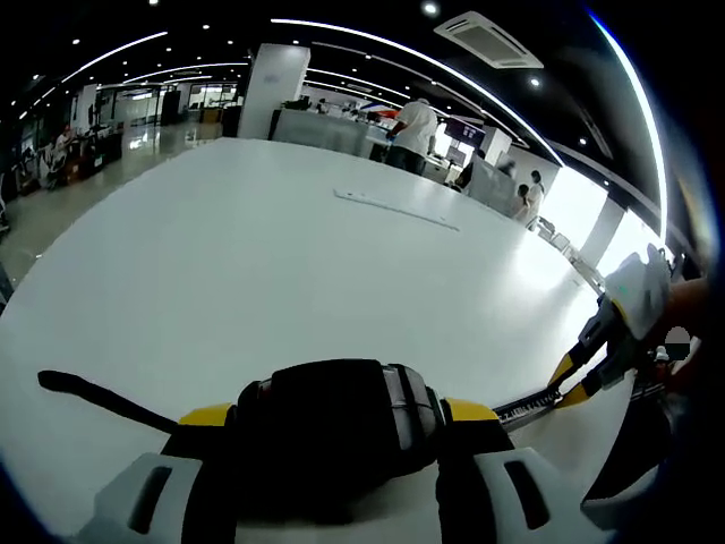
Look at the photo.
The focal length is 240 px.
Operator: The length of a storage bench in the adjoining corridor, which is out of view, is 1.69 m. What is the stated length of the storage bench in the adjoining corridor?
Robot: 1.69 m
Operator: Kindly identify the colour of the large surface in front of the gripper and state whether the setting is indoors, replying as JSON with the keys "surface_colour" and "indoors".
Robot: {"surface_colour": "white", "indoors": true}
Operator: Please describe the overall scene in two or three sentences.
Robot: A wide-angle view looks across a large white tabletop in an open indoor space, with black and yellow gripper parts in the foreground. A long, thin white strip lies towards the far side of the table. Several people and some furniture are visible in the background beneath a dark ceiling with bright lights.
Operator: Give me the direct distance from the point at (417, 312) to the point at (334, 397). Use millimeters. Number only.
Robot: 191
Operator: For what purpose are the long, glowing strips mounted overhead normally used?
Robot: Lighting the room
